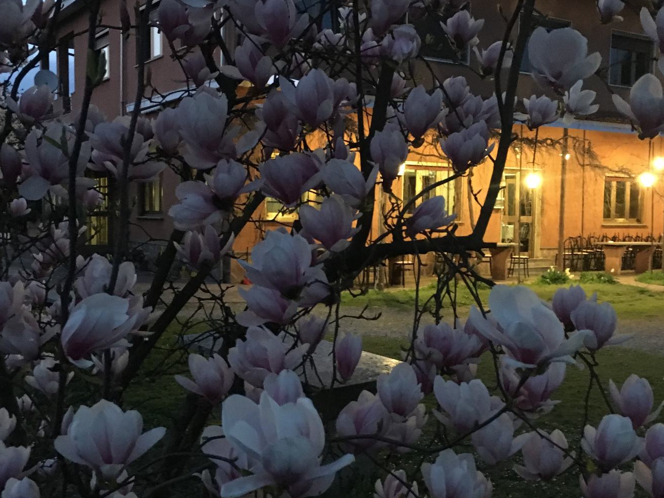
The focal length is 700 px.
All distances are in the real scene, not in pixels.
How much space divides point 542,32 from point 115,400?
89 centimetres

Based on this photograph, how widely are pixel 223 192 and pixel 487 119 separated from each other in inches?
28.0

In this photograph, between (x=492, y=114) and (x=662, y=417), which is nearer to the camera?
(x=492, y=114)

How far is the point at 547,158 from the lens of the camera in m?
13.1

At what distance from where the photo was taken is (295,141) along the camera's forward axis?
105 centimetres

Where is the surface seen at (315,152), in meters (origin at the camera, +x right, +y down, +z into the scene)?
(-0.03, -0.16, 1.13)

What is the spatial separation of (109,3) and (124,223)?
11818mm

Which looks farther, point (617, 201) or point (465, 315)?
point (617, 201)

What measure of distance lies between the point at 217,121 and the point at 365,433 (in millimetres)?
444

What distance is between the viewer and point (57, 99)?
1387mm

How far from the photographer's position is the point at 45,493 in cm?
128

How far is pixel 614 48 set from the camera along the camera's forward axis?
43.9ft

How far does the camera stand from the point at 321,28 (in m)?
1.62

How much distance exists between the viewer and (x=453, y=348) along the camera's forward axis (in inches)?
40.5

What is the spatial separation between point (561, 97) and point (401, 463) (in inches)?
71.2

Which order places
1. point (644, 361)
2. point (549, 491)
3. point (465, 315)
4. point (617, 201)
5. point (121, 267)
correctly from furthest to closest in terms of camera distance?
point (617, 201), point (465, 315), point (644, 361), point (549, 491), point (121, 267)

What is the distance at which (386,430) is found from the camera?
0.91 m

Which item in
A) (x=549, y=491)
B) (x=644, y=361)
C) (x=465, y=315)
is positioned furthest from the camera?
(x=465, y=315)

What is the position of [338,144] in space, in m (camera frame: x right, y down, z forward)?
(0.01, -0.17, 1.17)

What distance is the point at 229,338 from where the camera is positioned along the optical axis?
1409 mm

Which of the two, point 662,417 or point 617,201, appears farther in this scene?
point 617,201

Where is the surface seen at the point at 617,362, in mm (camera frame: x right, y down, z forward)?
(2256, 897, 5454)

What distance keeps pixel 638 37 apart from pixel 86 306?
48.1 feet
